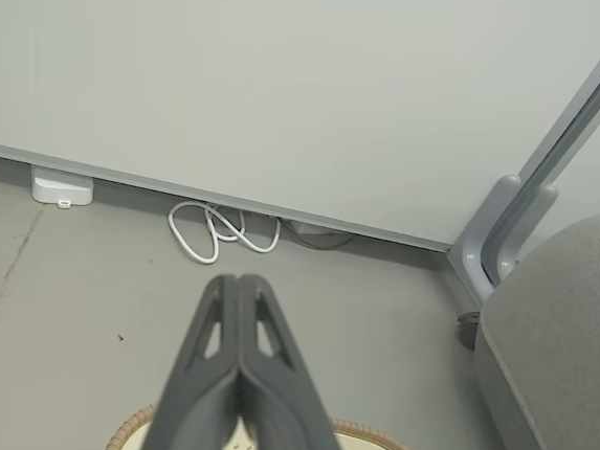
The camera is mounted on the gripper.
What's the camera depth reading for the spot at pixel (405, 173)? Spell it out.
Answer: Eight hundred eighty-two millimetres.
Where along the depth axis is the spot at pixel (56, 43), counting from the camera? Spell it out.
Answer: Six hundred seventy-six millimetres.
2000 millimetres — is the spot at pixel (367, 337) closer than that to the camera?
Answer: Yes.
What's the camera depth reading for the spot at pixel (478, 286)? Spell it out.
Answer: Nine hundred forty-seven millimetres.
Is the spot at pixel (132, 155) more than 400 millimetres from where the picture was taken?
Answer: Yes.
